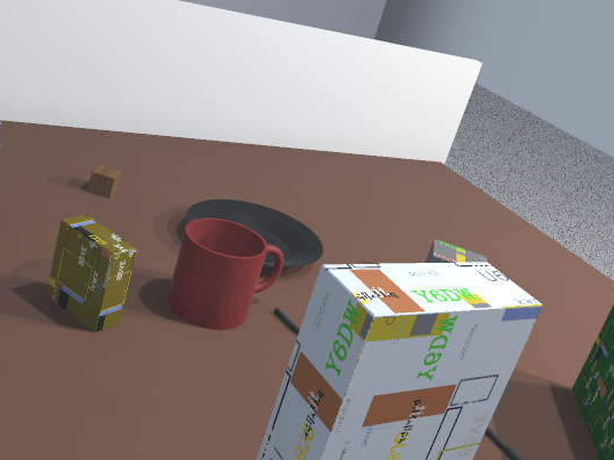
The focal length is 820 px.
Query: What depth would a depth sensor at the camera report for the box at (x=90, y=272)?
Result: 749 mm.
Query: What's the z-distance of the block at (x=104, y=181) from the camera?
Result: 1019 mm.
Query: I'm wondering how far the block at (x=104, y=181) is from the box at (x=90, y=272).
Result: 293 mm.
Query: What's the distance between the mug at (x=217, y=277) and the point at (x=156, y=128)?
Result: 545 mm.
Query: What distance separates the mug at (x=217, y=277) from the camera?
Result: 798 mm.
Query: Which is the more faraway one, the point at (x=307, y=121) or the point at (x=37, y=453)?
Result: The point at (x=307, y=121).
